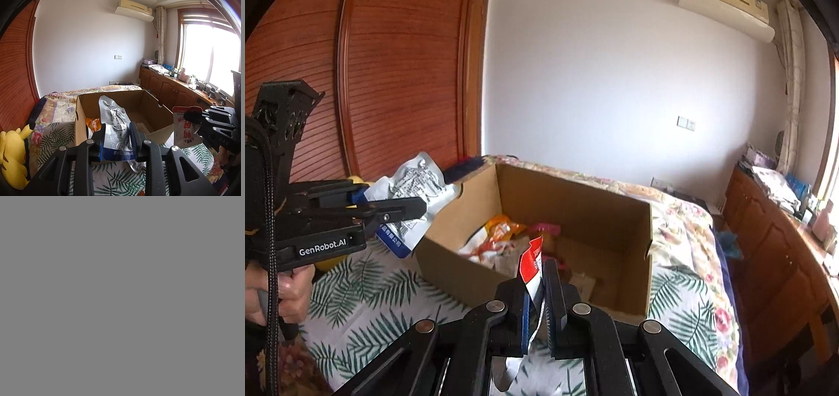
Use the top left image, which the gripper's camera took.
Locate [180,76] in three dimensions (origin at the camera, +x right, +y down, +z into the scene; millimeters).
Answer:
(1125, -442, 1411)

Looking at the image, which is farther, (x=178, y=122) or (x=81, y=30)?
(x=81, y=30)

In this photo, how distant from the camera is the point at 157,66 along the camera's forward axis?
174.2cm

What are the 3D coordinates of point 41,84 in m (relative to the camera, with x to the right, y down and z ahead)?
(-1.767, -0.356, 1.521)

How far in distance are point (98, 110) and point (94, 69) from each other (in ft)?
5.541

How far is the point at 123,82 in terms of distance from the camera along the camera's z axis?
2.264 m

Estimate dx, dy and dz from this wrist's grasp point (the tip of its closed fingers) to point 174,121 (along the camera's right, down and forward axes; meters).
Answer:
(0.119, 0.013, 0.044)

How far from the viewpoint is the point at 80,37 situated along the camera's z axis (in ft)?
4.602

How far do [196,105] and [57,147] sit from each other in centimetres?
148.9

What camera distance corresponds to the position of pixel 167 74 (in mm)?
1546

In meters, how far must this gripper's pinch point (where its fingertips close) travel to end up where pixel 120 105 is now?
0.295

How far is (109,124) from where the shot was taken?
0.336 feet

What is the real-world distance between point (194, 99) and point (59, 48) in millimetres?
2507

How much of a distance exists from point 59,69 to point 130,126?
2.045 m

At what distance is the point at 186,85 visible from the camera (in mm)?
1194

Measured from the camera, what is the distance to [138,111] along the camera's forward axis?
0.482m

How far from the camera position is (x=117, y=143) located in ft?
0.312

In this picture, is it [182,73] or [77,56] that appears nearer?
[182,73]

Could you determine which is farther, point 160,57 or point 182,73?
point 160,57

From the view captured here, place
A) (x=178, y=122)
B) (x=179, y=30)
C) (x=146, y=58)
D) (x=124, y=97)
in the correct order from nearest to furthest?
(x=178, y=122)
(x=124, y=97)
(x=179, y=30)
(x=146, y=58)

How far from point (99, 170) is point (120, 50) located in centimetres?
208.3

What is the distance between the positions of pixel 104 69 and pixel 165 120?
1.865 metres

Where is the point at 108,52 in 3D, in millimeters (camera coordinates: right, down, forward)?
(-243, -1018, 1772)

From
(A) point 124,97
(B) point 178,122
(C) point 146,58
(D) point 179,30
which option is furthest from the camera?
(C) point 146,58

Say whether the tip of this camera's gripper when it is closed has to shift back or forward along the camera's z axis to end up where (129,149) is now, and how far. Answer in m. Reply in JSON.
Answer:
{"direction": "back", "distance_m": 0.028}

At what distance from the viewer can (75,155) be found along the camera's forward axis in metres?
0.062

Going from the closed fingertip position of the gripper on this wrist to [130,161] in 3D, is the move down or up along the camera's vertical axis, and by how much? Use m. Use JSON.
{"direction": "down", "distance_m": 0.159}
